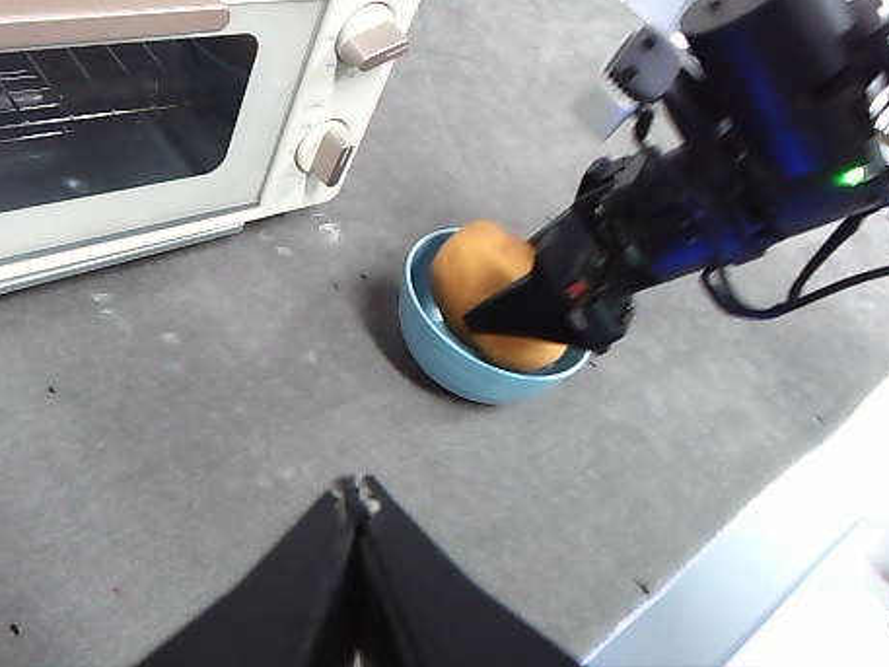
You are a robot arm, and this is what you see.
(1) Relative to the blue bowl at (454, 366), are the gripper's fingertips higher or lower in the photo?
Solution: Lower.
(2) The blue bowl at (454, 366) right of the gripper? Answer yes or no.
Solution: Yes.
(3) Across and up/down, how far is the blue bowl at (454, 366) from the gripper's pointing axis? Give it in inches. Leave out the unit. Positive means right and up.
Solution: 2.1, -4.8
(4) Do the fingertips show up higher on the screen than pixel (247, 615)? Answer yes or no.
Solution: Yes.
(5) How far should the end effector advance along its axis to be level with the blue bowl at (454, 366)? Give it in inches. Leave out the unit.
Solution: 13.6
